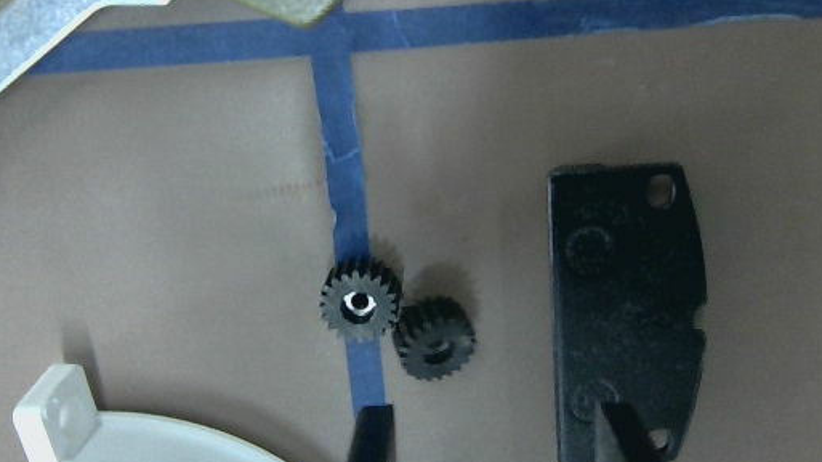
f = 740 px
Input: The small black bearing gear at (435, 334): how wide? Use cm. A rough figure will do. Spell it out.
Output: Two centimetres
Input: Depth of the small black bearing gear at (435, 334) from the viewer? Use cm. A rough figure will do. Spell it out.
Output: Twenty centimetres
